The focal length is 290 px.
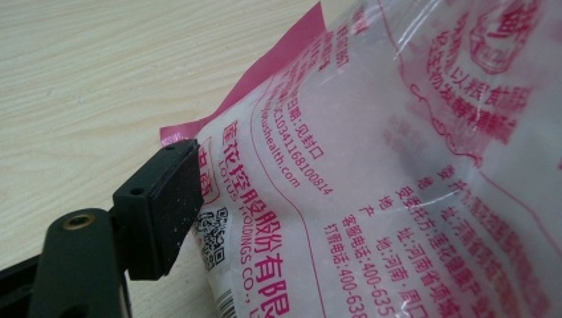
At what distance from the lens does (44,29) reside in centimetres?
21.5

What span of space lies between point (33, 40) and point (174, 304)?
0.221 meters

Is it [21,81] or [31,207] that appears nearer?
[31,207]

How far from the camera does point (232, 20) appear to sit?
9.24 inches

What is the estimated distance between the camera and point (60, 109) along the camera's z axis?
6.37 inches

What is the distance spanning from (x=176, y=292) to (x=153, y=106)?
10.7cm

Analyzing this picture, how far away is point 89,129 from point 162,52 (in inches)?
3.11

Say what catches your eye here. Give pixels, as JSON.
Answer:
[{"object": "plastic packet", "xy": [370, 179]}]

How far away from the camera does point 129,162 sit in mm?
141

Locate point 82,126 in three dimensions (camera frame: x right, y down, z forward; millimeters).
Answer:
(-107, -17, 154)

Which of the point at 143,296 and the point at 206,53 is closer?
the point at 143,296

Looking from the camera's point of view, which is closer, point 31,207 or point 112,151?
point 31,207

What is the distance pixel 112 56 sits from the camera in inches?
7.73

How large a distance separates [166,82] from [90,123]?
0.049 metres

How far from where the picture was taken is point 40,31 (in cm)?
21.3

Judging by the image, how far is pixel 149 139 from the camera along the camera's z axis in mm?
150

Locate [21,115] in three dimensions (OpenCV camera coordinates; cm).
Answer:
(-14.3, -2.4, 15.8)

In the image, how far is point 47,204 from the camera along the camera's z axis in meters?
0.124
